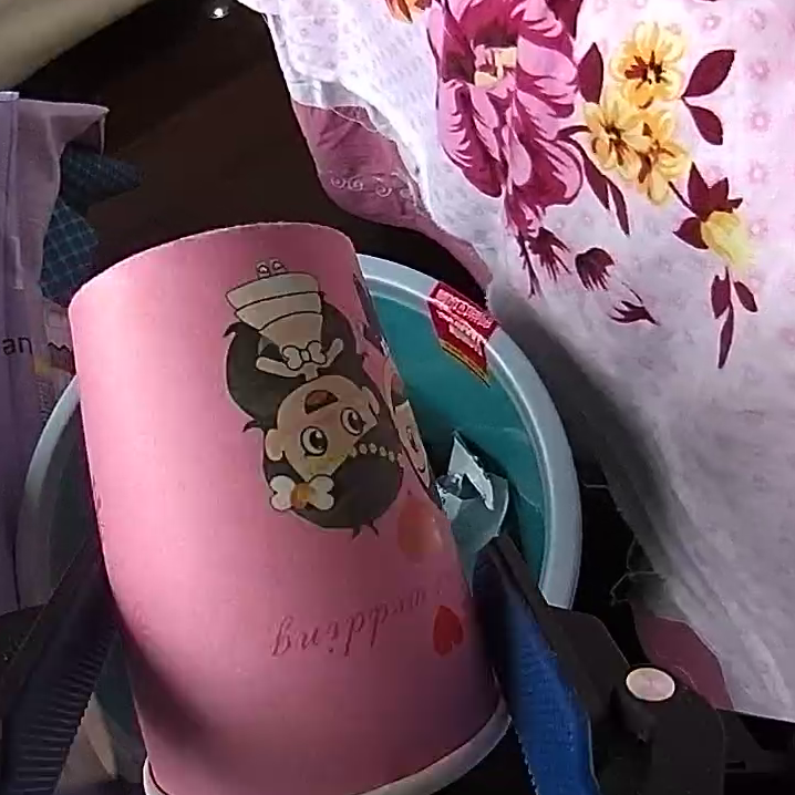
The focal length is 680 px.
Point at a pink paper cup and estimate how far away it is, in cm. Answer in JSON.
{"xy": [311, 683], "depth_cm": 8.4}
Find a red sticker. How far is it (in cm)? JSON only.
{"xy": [460, 323], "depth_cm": 25.6}
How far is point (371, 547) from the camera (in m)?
0.092
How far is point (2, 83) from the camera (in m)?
0.991
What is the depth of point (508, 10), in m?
0.198
